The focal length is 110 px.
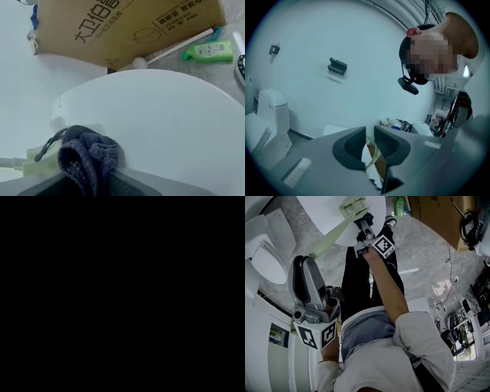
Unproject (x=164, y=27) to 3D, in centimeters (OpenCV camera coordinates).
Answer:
(20.5, -32.2, 48.9)

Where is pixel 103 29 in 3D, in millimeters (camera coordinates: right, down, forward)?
(-74, -326, 486)

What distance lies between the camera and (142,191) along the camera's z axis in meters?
0.056

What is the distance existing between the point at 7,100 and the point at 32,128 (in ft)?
0.750

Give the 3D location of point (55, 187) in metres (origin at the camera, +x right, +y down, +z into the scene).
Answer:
(-0.044, 0.064, 0.053)

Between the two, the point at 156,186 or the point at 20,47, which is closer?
the point at 156,186

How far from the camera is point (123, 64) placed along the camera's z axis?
2.791 feet

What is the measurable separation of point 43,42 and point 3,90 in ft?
1.190

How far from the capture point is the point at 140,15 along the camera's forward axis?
1.380 feet

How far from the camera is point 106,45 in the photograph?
0.616 meters

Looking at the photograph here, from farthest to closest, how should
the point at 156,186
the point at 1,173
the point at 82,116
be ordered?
1. the point at 1,173
2. the point at 82,116
3. the point at 156,186

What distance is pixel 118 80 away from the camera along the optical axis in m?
0.165

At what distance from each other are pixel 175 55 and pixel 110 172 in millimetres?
665

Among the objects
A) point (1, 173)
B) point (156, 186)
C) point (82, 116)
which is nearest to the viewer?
point (156, 186)

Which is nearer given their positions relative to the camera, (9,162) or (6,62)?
(9,162)

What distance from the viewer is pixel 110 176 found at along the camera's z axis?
0.265 feet

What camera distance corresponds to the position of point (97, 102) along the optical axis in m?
0.194

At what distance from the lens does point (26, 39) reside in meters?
0.504

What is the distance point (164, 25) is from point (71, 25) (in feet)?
1.354

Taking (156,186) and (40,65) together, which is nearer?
(156,186)

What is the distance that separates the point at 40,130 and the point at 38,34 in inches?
21.67

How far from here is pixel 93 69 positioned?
0.827 metres

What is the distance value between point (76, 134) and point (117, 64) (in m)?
0.806
